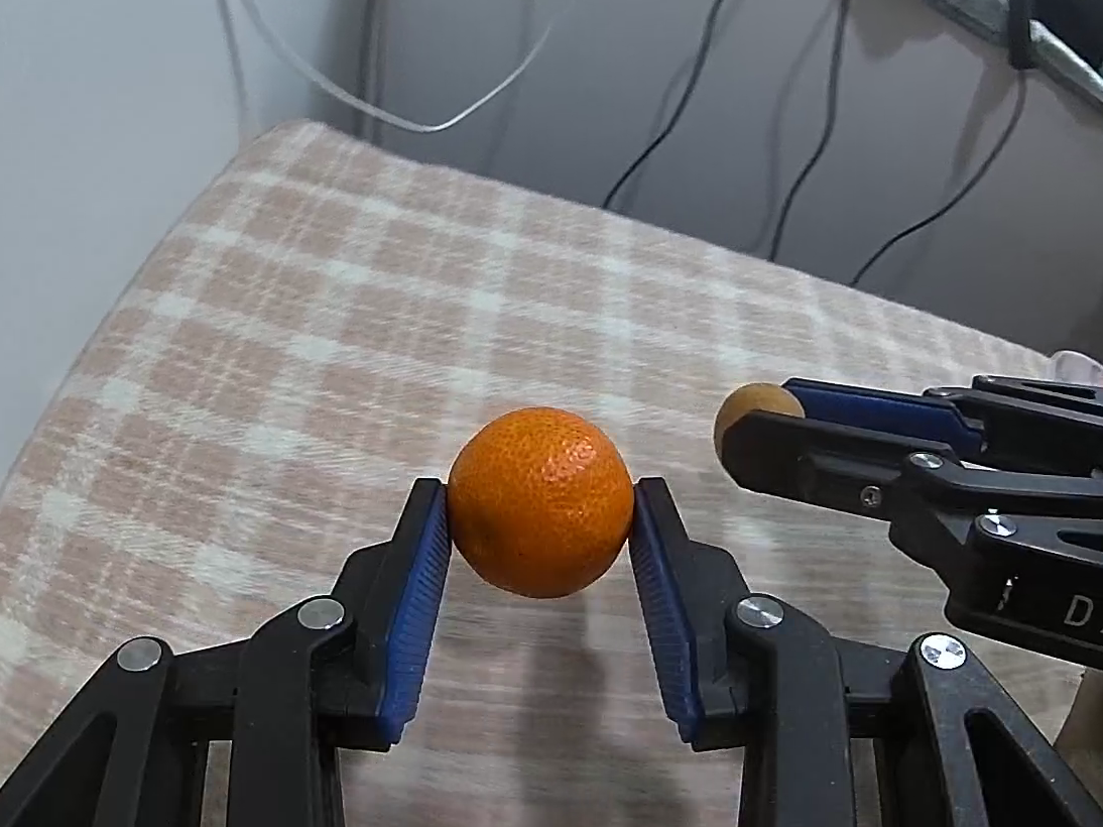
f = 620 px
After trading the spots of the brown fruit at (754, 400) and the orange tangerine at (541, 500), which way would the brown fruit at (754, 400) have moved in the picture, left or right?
Left
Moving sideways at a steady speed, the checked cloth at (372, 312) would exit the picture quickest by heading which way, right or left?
Left
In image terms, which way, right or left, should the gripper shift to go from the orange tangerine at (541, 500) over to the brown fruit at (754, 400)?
Right
